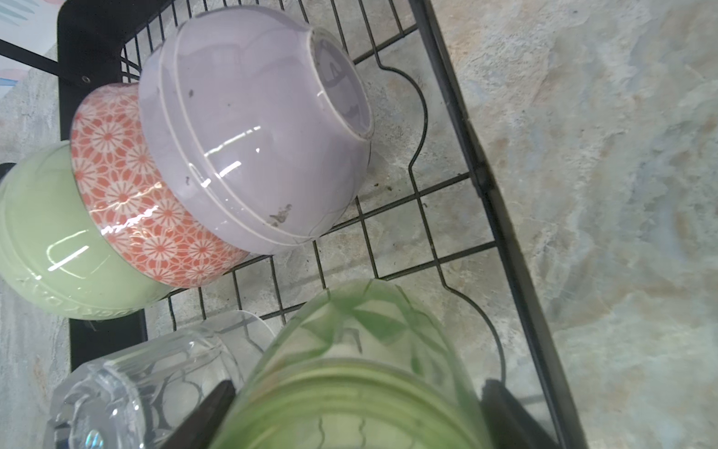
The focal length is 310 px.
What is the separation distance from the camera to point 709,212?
0.464 ft

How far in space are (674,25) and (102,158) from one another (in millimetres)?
273

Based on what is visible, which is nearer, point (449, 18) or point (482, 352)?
point (482, 352)

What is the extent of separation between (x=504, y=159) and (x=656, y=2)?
0.319 ft

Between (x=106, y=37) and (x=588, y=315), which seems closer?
(x=588, y=315)

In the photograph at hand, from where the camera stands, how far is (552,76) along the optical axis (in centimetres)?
17.1

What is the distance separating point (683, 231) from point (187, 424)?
0.209 metres

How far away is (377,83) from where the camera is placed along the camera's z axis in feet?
0.700

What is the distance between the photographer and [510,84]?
0.179 metres

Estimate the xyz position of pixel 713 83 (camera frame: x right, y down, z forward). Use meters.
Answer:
(0.164, -0.061, 0.144)

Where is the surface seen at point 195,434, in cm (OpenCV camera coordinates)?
(-3.8, 4.6, 7.3)

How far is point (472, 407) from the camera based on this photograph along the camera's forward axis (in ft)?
0.249

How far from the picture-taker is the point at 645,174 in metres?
0.152

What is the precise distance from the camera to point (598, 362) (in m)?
0.154

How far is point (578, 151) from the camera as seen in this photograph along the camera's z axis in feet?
0.536

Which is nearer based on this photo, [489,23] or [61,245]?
[61,245]

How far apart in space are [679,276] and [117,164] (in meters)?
0.257
